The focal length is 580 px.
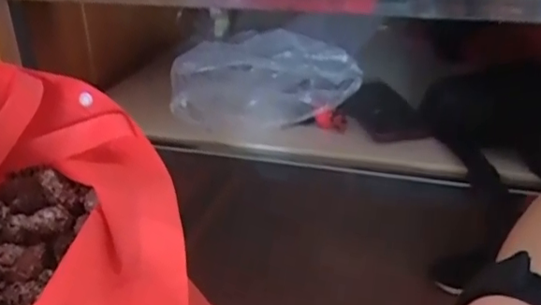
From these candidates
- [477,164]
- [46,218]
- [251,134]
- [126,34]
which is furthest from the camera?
[126,34]

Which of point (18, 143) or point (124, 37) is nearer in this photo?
point (18, 143)

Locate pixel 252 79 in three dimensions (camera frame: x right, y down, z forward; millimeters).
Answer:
(-23, -94, 737)

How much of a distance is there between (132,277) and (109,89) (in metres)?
0.665

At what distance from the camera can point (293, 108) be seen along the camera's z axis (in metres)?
0.709

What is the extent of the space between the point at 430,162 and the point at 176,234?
1.211 ft

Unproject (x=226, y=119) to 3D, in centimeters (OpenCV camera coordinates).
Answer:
(-5.3, -4.1, 70.7)

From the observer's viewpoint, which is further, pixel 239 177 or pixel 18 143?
pixel 239 177

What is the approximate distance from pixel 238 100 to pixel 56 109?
26.2cm

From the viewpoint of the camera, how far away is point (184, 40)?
3.436 ft

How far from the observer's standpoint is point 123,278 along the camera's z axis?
1.191 ft

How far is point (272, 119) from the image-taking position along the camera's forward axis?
0.719m

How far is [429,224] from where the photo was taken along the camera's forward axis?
0.780 m

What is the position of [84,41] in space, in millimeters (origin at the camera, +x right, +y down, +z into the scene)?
(-294, -176, 912)

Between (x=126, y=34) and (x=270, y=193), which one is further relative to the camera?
(x=126, y=34)

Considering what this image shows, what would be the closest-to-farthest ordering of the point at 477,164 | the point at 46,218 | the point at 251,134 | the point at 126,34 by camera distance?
the point at 46,218, the point at 477,164, the point at 251,134, the point at 126,34

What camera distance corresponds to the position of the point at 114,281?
1.188 ft

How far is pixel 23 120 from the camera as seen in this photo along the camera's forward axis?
456 millimetres

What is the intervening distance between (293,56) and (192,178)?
20.5 centimetres

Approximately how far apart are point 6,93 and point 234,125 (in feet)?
0.989

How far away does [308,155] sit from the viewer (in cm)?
68.0

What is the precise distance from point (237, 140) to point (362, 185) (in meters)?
0.164

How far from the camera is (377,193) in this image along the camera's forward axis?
67.5cm
